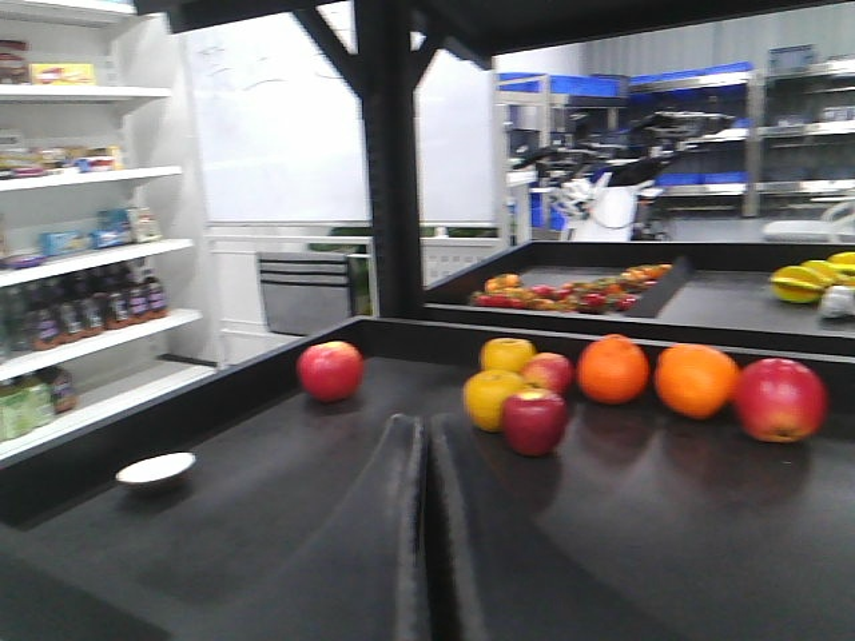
Order the dark red apple @ (533, 421) and the lone apple @ (331, 369) by distance to the camera: which is closest? Answer in a sentence.
Comparing the dark red apple @ (533, 421) and the lone apple @ (331, 369), the smaller distance from the camera belongs to the dark red apple.
How far are the dark red apple @ (533, 421) and the small white dish @ (154, 470) from each other? (Unit: cm) Answer in a sentence.
The direct distance between the dark red apple @ (533, 421) and the small white dish @ (154, 470) works out to 43.8 centimetres.
Check whether the lone apple @ (331, 369) measures more than 5 centimetres from side to side.
Yes.
depth from camera for the small white dish @ (154, 470)
(Unit: cm) Answer in a sentence.
The small white dish @ (154, 470) sits 76.1 centimetres from the camera.
